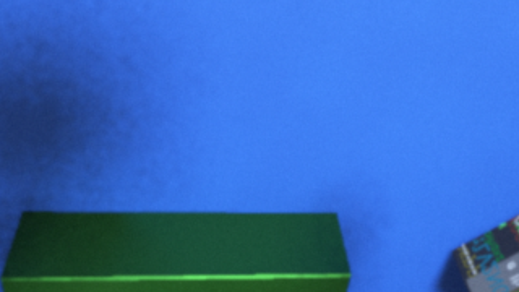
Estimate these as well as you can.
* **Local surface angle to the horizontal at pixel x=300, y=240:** 90 deg
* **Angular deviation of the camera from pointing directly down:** 37 deg
